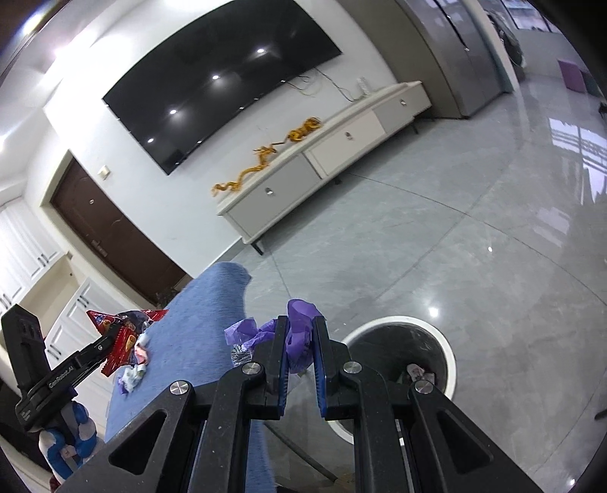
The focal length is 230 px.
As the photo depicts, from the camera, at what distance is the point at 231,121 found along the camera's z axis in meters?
1.328

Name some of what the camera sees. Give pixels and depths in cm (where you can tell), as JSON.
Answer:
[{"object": "red wrapper", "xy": [123, 332], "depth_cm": 17.6}, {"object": "purple wrapper", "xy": [300, 322]}, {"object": "dark door", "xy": [114, 235], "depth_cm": 192.0}, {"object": "trash bin", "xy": [448, 351], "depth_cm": 30.0}]

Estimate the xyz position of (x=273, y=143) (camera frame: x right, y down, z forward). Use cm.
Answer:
(-17.3, -79.9, 139.6)

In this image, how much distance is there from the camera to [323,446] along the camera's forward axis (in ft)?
1.696

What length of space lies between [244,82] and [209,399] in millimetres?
1686

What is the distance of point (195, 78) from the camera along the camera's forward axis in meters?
1.039

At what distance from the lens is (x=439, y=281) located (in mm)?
663

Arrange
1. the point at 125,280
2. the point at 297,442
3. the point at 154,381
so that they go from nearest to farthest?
the point at 154,381 → the point at 297,442 → the point at 125,280

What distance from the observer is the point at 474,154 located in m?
0.920

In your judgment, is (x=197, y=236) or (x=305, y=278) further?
(x=197, y=236)

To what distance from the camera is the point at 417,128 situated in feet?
4.966

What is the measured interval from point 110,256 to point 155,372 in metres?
2.452

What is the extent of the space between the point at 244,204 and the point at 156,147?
74.8 centimetres

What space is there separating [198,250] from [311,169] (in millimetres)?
1048

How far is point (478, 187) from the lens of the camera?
0.779 metres

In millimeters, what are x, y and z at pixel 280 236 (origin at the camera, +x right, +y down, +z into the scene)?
(-127, -186, 1571)

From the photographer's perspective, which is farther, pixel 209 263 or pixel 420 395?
pixel 209 263

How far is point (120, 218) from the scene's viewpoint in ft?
6.142
